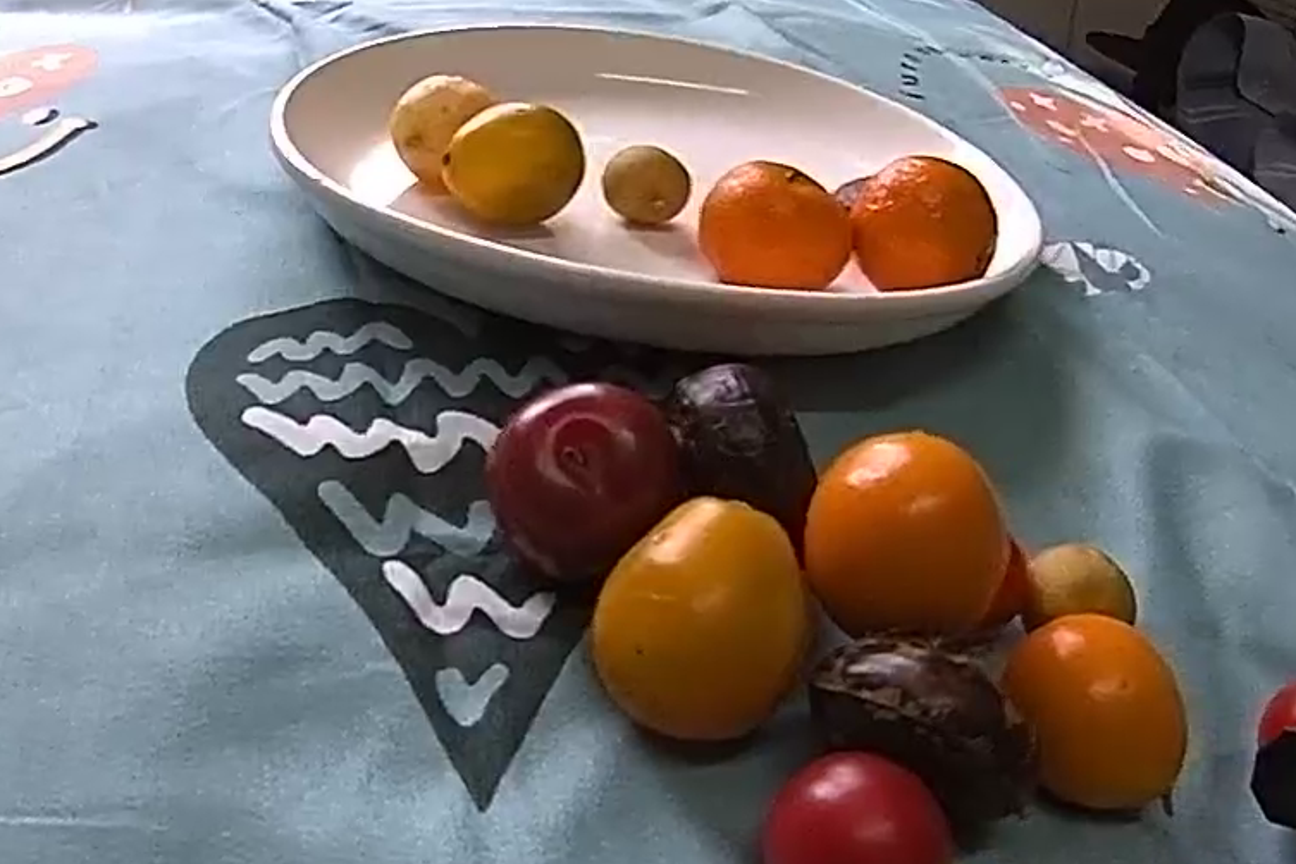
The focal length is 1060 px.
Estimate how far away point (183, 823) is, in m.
0.159
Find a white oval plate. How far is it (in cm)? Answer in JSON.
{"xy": [586, 271], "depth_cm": 23.2}
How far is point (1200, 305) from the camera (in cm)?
34.2
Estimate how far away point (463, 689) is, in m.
0.191
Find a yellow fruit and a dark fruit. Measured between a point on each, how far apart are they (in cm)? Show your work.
Yellow fruit: pixel (518, 160), depth ≈ 28.8 cm
Dark fruit: pixel (586, 472), depth ≈ 19.5 cm
Gap in the image plane ≈ 10.4 cm
Depth gap = 28.8 - 19.5 = 9.3 cm
Total distance = sqrt(gap in the image plane^2 + depth gap^2) = sqrt(10.4^2 + 9.3^2) = 14.0 cm
